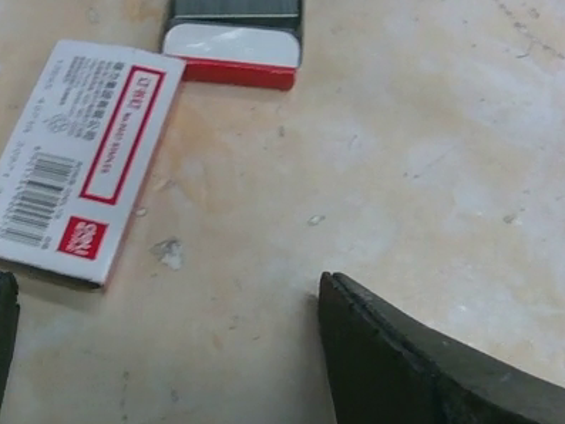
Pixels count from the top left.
Prompt: please estimate depth for the spot at pixel [148, 302]
A rough figure will do. Don't use digits.
Response: fifteen centimetres

Prompt: Range to the spot at pixel [365, 211]? A rough figure will do. Don't use digits.
Response: seventeen centimetres

Prompt: I need to know which is nearer the camera, the spot at pixel [340, 290] or the spot at pixel [410, 160].
Response: the spot at pixel [340, 290]

Prompt: Work out how far the spot at pixel [113, 410] is from the camera's viewpoint. A rough figure will do. Don't use digits.
Response: fourteen centimetres

Prompt: Could you estimate how far the spot at pixel [140, 0] is from the camera? A rough figure will do. Don't use digits.
Response: nineteen centimetres

Prompt: Report the depth value at the spot at pixel [330, 138]. A rough figure will do. Don't use digits.
Response: eighteen centimetres

Prompt: Could you work out the distance between the spot at pixel [330, 138] and the spot at pixel [113, 410]? A rough figure will do. Don't use digits.
Response: nine centimetres

